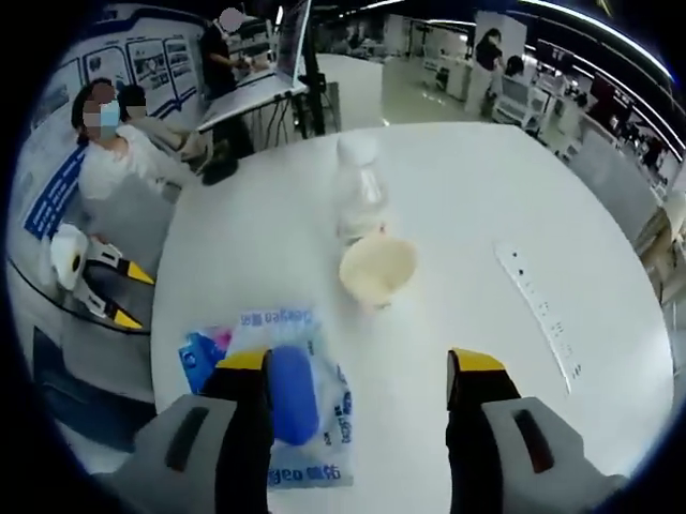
Input: Is it more than 40 cm from the camera to pixel (400, 411)?
Output: no
Input: Can you estimate how far pixel (455, 299) is from pixel (352, 79)?
Output: approximately 192.7 cm
Input: Which of pixel (455, 299) or pixel (448, 195) is the shorter distance from the camera?
Output: pixel (455, 299)
Input: ok so pixel (352, 79) and pixel (340, 317), which one is further away from the camera in this shot
Output: pixel (352, 79)
